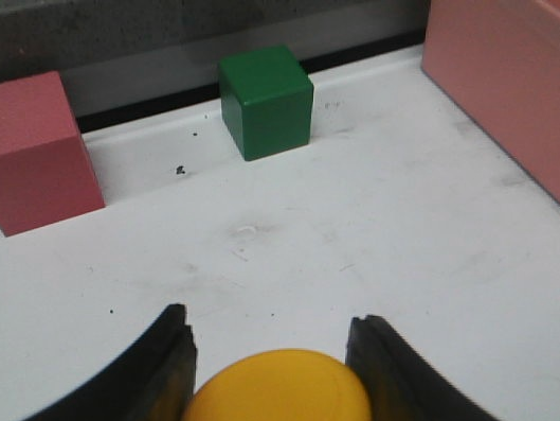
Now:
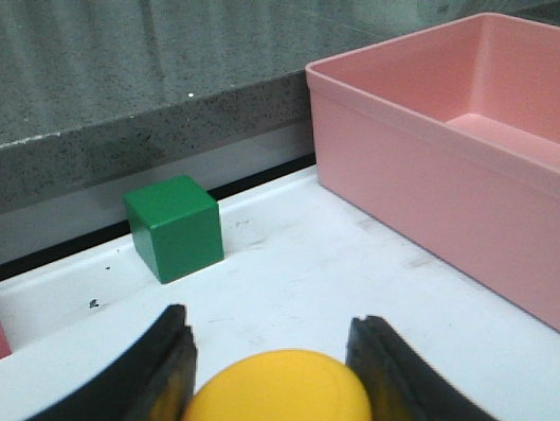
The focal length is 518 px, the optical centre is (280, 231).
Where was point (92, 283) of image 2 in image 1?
[180, 148]
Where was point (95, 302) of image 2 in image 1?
[182, 169]
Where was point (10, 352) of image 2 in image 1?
[104, 205]
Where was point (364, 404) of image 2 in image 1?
moved
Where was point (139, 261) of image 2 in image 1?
[225, 131]
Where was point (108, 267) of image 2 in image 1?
[195, 133]
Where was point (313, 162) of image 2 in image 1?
[421, 41]
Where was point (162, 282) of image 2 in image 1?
[245, 159]
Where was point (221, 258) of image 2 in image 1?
[306, 142]
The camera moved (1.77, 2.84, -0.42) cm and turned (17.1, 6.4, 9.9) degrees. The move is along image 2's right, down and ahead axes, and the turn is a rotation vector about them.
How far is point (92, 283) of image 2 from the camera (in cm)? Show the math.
In image 1: (180, 148)
Lens distortion: small
Corrected for the turn = (180, 148) rotated by (-17.1, -6.4, -9.9) degrees = (118, 327)
Shift in y = 327 - 283 = 44 px
Pixels from centre = 327 - 231 = 96 px
Depth = (focal length * move down - pixels from centre * move ahead) / shift = (518 * 2.84 - 96 * (-0.42)) / 44 = (1471.12 - (-40.32)) / 44 = 1511.44 / 44 = 34.4 cm
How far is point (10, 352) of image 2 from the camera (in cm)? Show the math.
In image 1: (104, 205)
Lens distortion: small
Corrected for the turn = (104, 205) rotated by (-17.1, -6.4, -9.9) degrees = (40, 404)
Shift in y = 404 - 352 = 52 px
Pixels from centre = 404 - 231 = 173 px
Depth = (focal length * move down - pixels from centre * move ahead) / shift = (518 * 2.84 - 173 * (-0.42)) / 52 = (1471.12 - (-72.66)) / 52 = 1543.78 / 52 = 29.7 cm
